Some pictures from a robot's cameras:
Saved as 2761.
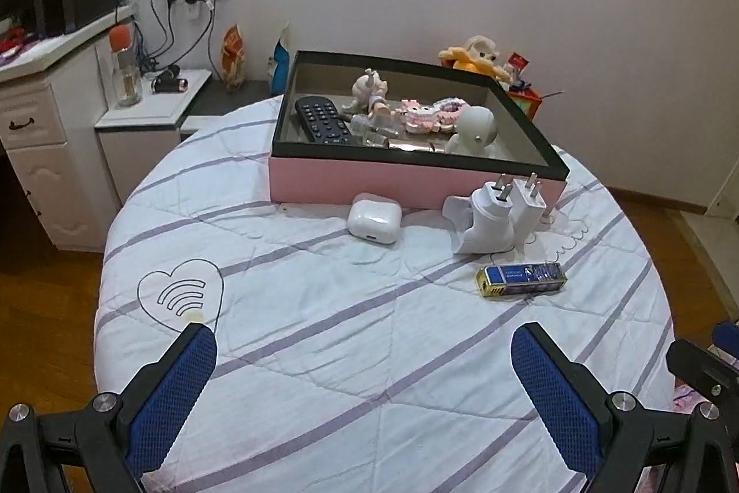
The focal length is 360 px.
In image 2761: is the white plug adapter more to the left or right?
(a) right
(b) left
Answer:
(a)
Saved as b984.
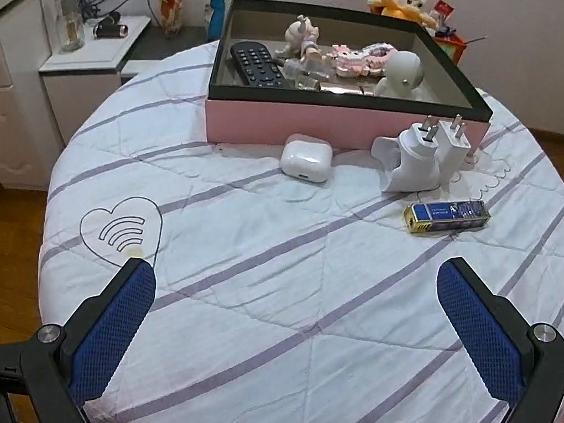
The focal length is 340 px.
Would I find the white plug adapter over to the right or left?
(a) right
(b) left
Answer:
(a)
